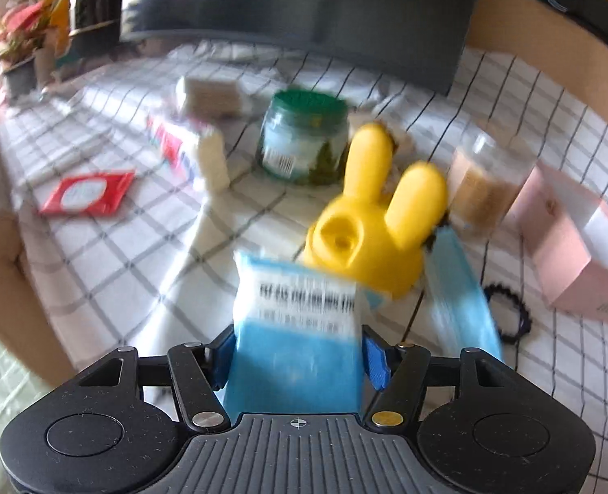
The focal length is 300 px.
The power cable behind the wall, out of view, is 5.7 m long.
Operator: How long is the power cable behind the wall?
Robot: 5.7 m
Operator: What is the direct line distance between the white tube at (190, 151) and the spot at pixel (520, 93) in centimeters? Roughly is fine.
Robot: roughly 46 cm
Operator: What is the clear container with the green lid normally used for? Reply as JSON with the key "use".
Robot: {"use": "storing things"}
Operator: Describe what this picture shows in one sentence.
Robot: A black gripper is closed around a blue and white packet over a table with a white grid-patterned cloth, with a yellow rabbit-eared object, jars, a red packet and other small items around it.
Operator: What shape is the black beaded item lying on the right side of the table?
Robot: It is shaped like a ring.
